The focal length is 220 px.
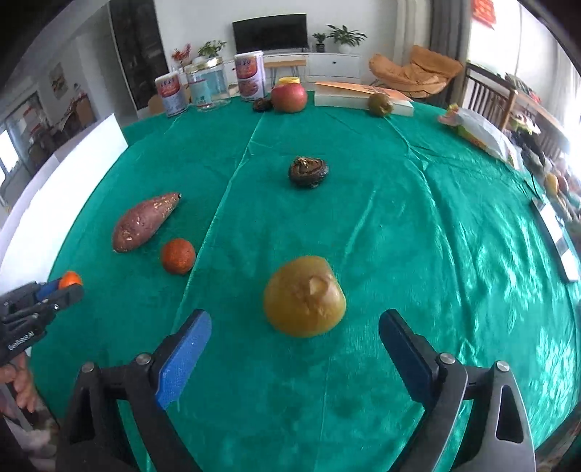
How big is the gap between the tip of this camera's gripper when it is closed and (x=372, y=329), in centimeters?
6.0

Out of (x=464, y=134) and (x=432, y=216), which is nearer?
(x=432, y=216)

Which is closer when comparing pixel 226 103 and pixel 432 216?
pixel 432 216

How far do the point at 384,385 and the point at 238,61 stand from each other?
569mm

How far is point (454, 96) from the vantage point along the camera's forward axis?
1.40 meters

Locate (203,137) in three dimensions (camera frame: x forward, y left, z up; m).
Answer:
(0.331, 0.156, 0.195)

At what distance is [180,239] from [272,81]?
107.83 inches

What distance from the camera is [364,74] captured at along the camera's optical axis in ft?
6.34

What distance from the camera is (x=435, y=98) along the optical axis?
1575 mm

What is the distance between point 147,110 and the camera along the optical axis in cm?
222.8

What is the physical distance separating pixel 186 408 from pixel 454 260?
0.26 metres

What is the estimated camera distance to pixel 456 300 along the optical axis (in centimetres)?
14.9

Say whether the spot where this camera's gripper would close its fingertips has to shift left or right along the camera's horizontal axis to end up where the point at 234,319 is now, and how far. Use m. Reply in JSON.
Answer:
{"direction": "left", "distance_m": 0.045}

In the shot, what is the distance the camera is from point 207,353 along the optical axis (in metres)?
0.14

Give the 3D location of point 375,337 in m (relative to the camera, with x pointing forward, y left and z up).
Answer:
(0.142, -0.057, -0.062)

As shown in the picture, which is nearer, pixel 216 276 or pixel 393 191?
pixel 216 276

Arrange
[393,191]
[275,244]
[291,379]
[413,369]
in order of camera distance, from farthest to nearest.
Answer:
[393,191] → [275,244] → [291,379] → [413,369]

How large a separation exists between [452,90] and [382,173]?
95.10 inches

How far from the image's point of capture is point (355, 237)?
192mm

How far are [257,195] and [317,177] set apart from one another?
6.5 cm

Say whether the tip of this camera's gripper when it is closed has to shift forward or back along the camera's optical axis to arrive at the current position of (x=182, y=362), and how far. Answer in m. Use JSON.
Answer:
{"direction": "back", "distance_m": 0.057}

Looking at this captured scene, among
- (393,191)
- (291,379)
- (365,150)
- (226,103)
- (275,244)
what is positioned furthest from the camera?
(226,103)

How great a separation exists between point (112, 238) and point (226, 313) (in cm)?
15.1

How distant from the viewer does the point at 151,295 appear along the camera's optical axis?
0.555 feet

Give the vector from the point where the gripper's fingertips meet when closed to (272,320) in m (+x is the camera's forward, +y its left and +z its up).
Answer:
(0.004, 0.014, -0.007)

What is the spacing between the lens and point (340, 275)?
172mm

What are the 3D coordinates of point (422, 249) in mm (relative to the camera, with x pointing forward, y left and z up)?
(180, -117, 0)
